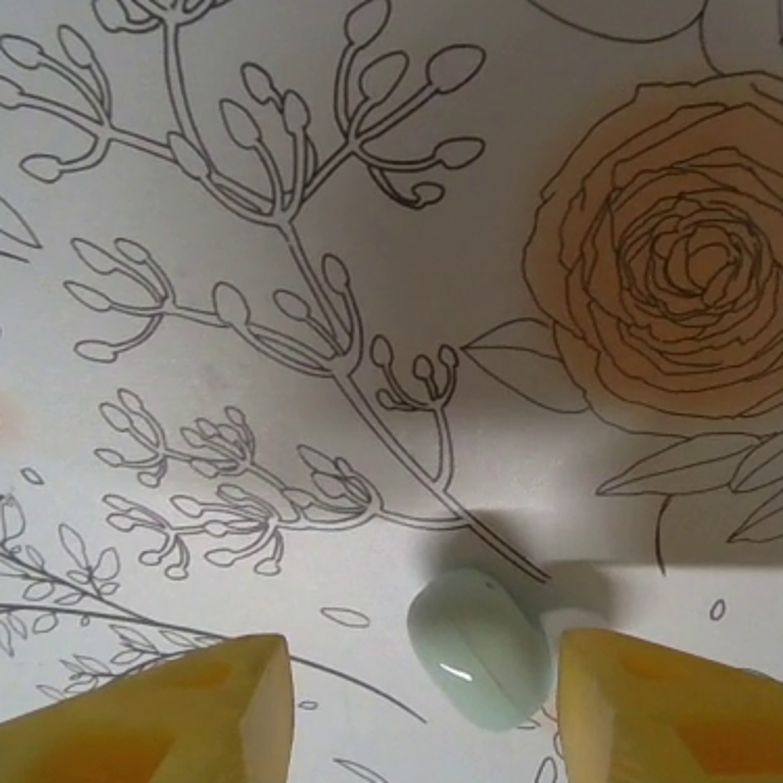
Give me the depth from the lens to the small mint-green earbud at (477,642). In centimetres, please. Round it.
about 10 centimetres
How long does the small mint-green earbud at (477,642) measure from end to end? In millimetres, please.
about 21 millimetres
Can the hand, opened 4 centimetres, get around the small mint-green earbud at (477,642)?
yes
